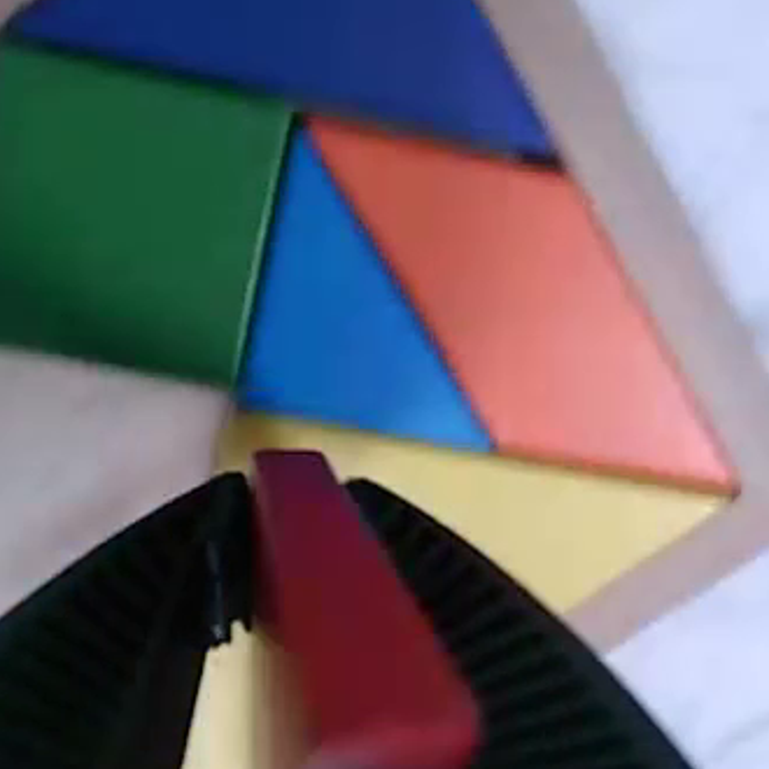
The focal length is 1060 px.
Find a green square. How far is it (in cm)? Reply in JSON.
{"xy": [122, 215], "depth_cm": 14.0}
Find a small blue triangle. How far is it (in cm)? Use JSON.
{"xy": [332, 332], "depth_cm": 14.8}
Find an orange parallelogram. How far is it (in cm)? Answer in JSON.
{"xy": [518, 297], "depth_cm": 15.2}
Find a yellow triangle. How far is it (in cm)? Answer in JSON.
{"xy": [541, 530], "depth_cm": 16.1}
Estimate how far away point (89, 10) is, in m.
0.135
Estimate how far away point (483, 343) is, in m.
0.152
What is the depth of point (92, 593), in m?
0.107
